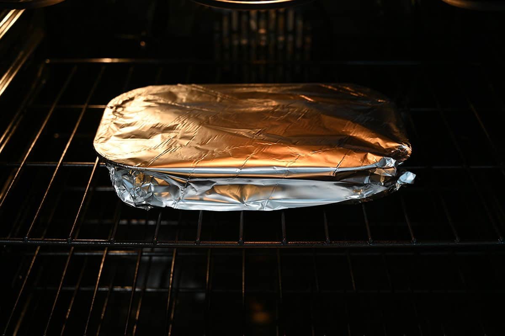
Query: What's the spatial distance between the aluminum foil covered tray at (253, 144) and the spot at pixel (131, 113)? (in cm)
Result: 16.3 cm.
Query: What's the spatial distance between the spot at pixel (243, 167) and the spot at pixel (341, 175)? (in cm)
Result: 10.5 cm.
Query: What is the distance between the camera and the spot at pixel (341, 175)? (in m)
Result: 0.738 m.
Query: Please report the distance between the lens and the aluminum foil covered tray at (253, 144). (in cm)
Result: 76.8 cm.
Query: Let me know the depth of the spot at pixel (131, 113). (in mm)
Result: 828 mm.
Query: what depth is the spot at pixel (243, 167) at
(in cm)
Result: 73.3 cm.
